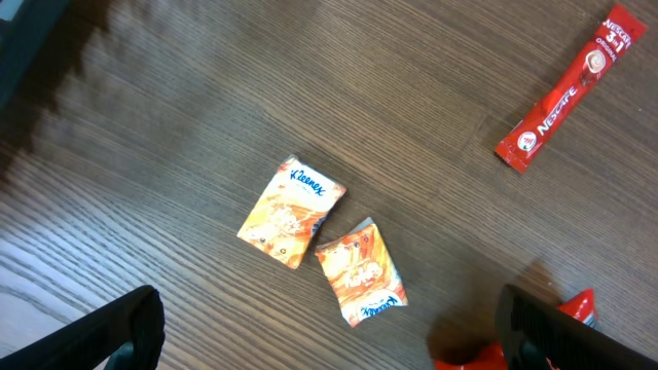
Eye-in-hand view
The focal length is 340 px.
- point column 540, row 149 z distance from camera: 282 mm
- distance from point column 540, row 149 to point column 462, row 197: 79 mm
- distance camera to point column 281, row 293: 282 mm
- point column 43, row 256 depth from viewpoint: 268 mm
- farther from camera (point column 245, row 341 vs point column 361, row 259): Point column 245, row 341
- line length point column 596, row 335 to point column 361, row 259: 186 mm
